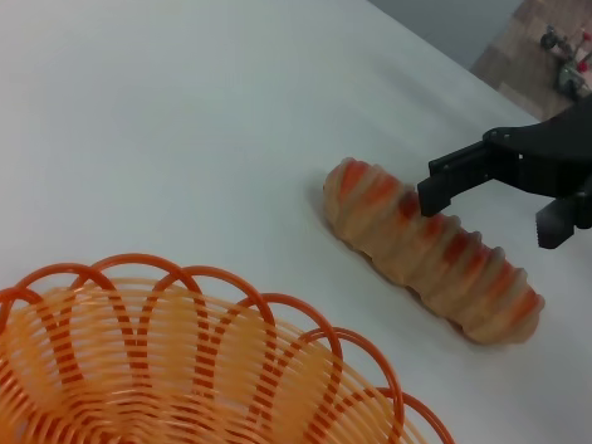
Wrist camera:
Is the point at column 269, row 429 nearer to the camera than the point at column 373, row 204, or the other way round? The point at column 269, row 429.
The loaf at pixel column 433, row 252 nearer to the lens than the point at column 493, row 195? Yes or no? Yes.
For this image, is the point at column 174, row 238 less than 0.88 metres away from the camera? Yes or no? Yes.
